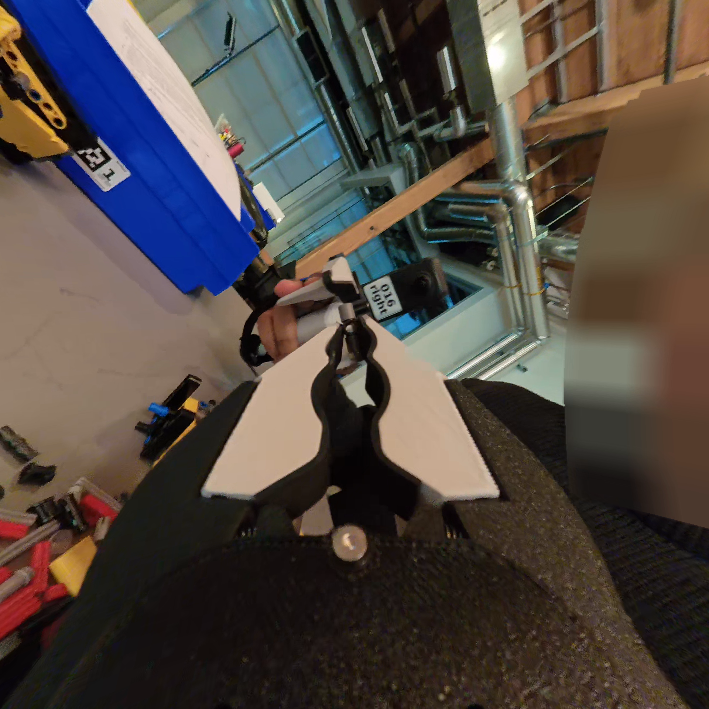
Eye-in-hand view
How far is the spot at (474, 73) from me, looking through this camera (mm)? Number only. 2122
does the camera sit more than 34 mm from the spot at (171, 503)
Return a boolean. true
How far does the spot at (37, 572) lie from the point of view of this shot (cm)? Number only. 10.1
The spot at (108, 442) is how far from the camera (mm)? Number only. 156
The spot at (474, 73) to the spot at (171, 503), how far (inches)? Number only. 119.3
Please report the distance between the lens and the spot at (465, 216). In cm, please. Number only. 296.7
